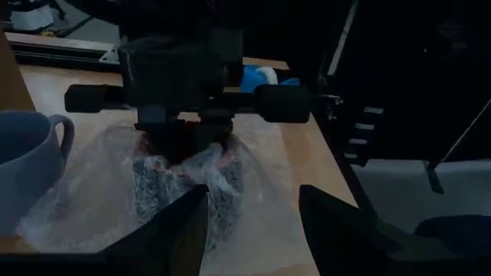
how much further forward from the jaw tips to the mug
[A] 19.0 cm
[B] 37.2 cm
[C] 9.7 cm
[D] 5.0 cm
C
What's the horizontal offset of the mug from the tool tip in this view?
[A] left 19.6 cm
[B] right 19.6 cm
A
